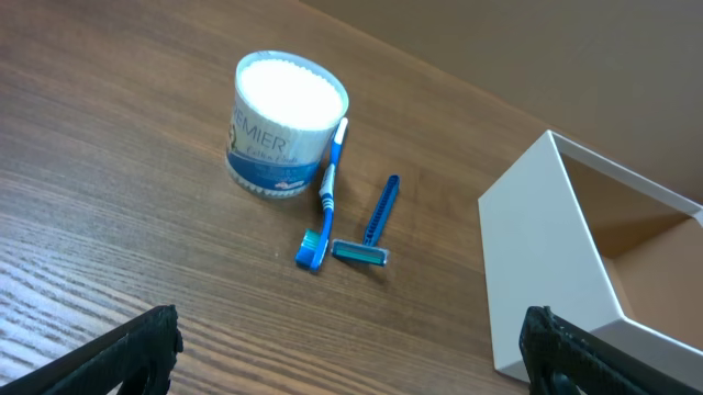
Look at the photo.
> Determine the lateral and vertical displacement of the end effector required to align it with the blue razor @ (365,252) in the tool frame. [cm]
1.0 centimeters right, 8.3 centimeters down.
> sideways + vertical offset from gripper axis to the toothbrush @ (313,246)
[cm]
2.8 centimeters left, 7.3 centimeters down.
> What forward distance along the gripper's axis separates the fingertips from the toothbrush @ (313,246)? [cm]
14.6 centimeters.
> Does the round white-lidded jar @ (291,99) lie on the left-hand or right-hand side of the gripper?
Left.
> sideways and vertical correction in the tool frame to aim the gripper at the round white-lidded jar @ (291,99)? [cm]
4.2 centimeters left, 2.5 centimeters up.
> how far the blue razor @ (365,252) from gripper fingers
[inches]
6.8 inches.
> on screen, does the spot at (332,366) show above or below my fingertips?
Below.
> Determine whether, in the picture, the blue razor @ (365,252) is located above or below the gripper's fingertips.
Above.
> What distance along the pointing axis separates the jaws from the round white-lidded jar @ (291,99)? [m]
0.181 meters.
